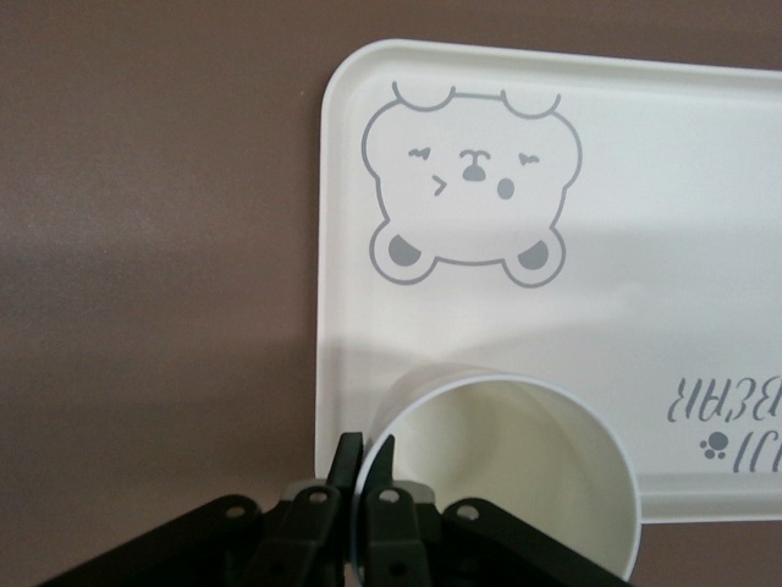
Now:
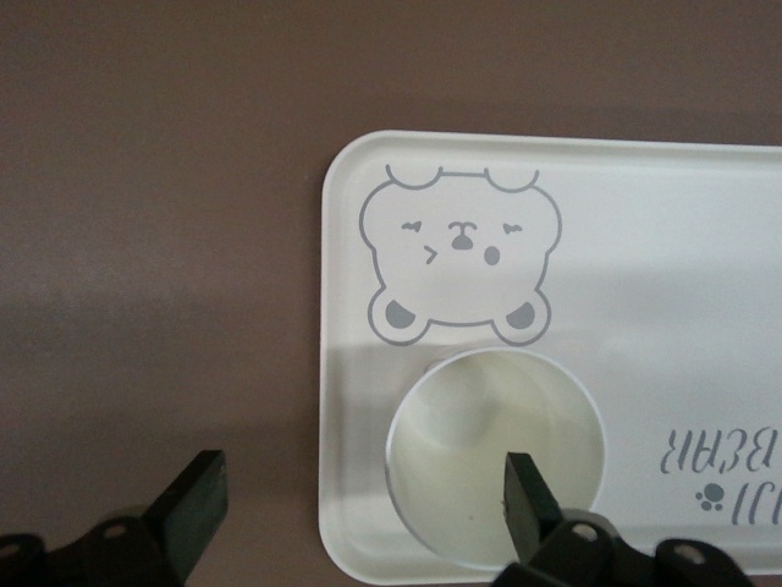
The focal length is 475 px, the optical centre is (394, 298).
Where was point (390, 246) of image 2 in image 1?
[395, 175]
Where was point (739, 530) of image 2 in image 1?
[740, 477]
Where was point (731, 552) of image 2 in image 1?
[731, 499]
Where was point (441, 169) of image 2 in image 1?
[454, 89]
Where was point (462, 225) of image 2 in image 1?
[475, 154]
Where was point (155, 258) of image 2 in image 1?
[131, 182]
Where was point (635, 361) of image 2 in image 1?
[650, 306]
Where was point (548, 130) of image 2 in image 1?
[572, 49]
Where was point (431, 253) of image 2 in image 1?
[440, 184]
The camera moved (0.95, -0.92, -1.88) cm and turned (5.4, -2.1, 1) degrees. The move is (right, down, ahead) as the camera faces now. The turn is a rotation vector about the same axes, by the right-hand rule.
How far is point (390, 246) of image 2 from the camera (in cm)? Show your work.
Match in image 1: (395, 175)
Lens distortion: small
Corrected for the turn = (395, 175) rotated by (-5.4, 2.1, -1) degrees = (411, 222)
Shift in y = 222 - 246 = -24 px
Pixels from centre = 222 - 298 = -76 px
Depth = (focal length * move down - pixels from centre * move ahead) / shift = (475 * (-0.92) - (-76) * (-1.88)) / (-24) = (-437 - 142.88) / (-24) = -579.88 / (-24) = 24.2 cm
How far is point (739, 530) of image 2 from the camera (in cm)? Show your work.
Match in image 1: (740, 477)
Lens distortion: small
Corrected for the turn = (740, 477) rotated by (-5.4, 2.1, -1) degrees = (786, 530)
Shift in x = 786 - 739 = 47 px
Pixels from centre = 786 - 394 = 392 px
Depth = (focal length * move right - pixels from centre * move ahead) / shift = (475 * 0.95 - 392 * (-1.88)) / 47 = (451.25 - (-736.96)) / 47 = 1188.21 / 47 = 25.3 cm
